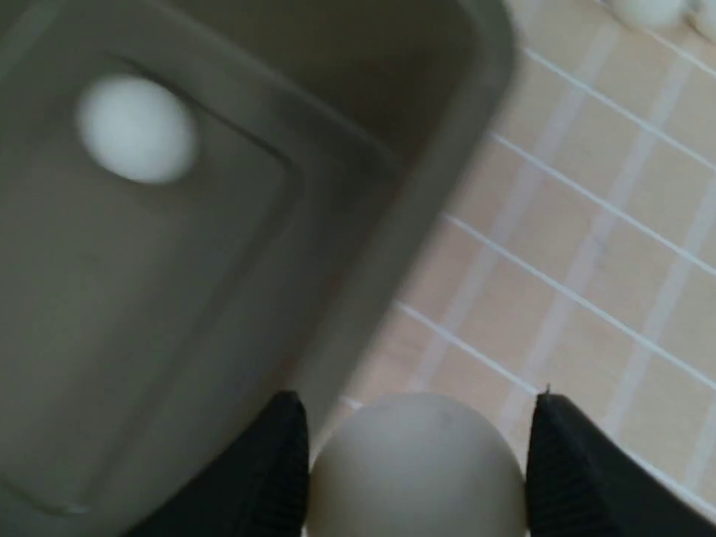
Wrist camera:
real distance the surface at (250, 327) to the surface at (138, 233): 6.1 cm
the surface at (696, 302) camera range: 30.2 cm
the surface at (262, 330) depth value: 28.2 cm
